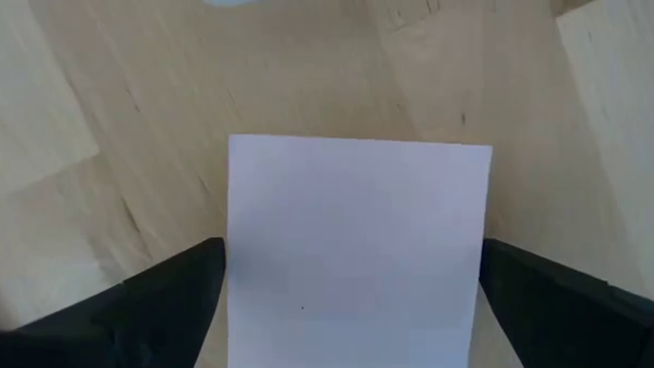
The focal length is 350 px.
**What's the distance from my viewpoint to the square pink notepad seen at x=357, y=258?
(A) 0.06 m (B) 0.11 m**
B

